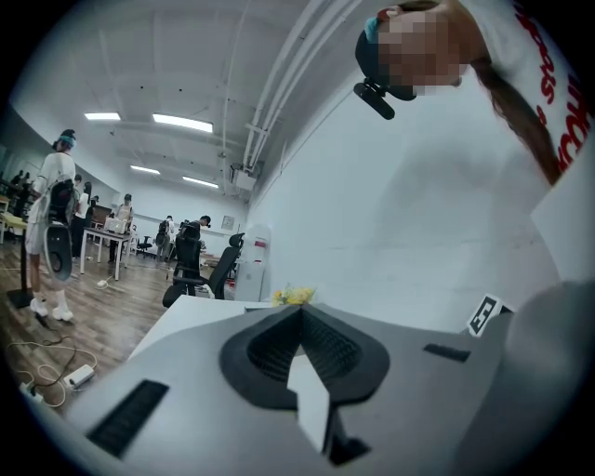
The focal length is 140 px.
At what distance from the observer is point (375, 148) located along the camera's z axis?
1.628 feet

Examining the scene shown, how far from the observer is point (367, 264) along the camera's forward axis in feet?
1.480

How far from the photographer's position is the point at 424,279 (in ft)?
0.920

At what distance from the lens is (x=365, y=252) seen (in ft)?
1.536

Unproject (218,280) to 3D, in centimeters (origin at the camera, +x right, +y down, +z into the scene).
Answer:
(-73.0, 38.9, 115.5)

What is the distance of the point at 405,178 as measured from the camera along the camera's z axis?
0.369 m

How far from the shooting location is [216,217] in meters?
4.575

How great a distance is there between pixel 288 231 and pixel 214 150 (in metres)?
3.669

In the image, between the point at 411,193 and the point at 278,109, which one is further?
the point at 278,109

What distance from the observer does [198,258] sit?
4.849ft

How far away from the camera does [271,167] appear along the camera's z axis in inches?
101.98

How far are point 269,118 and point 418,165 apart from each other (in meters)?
1.971

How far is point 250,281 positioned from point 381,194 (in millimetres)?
1454

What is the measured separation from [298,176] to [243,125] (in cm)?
246.4

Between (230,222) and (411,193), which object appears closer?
(411,193)

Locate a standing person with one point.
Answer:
(58, 167)

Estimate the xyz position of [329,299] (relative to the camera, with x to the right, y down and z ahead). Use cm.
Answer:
(13.4, 26.9, 57.1)

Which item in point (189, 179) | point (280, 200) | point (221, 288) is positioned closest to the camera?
point (221, 288)
